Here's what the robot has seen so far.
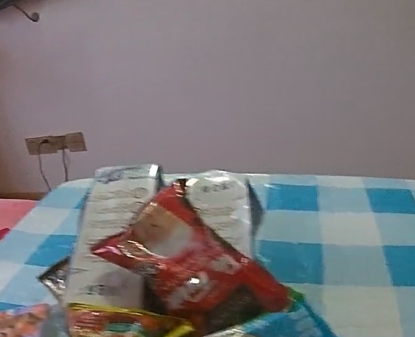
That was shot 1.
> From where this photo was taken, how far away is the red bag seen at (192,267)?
0.21 m
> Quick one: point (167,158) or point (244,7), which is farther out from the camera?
point (167,158)
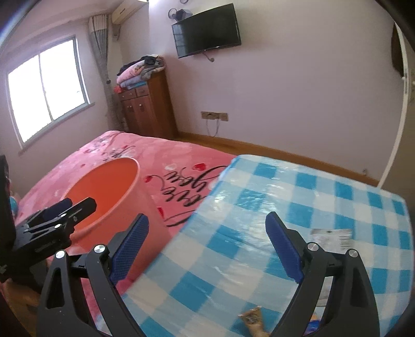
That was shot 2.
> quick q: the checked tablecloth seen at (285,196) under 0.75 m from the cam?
yes
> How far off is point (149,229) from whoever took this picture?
0.27 m
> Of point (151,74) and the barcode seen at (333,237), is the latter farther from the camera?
no
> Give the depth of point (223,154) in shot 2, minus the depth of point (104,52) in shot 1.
-0.79 m
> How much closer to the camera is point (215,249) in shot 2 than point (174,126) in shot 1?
1.29 m
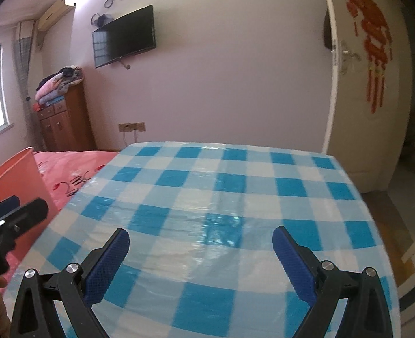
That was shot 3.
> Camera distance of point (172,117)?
1.52 m
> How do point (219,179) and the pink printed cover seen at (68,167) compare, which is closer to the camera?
point (219,179)
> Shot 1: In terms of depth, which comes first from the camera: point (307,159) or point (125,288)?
point (125,288)
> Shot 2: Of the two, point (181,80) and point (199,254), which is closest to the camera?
point (199,254)
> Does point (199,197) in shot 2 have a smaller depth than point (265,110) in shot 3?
yes
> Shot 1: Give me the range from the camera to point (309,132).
1.42 m
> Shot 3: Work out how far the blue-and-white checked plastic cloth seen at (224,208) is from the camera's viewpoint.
0.27 m
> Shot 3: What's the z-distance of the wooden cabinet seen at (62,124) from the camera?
1.50 m
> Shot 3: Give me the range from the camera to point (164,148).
0.46 m
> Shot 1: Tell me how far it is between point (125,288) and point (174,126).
1.35 m
